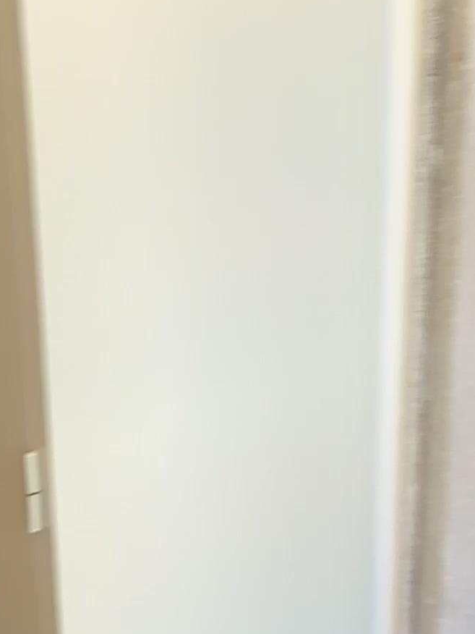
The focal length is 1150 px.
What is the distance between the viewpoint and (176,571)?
1.40 metres

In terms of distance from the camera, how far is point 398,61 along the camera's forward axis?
1.34 m

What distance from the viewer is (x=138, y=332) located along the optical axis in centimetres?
123

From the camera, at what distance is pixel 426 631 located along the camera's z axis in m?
1.62

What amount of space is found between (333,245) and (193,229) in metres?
0.23

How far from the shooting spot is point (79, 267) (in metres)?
1.17

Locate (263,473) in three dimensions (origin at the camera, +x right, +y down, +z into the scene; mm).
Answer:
(33, 192, 1454)

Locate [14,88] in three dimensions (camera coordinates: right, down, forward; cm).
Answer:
(-21, -22, 110)

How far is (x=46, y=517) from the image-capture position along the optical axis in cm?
127

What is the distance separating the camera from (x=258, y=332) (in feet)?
4.48

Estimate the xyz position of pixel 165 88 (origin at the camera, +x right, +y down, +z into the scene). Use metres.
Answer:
(-0.07, -0.23, 1.18)

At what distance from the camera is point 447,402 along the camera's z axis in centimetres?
149

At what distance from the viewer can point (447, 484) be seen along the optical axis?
1533 mm
